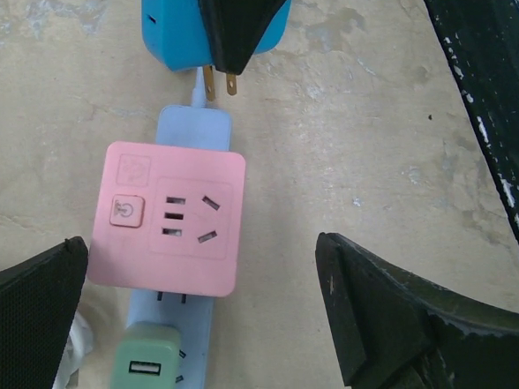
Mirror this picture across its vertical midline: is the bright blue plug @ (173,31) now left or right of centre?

Right.

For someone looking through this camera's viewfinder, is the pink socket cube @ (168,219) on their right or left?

Left.

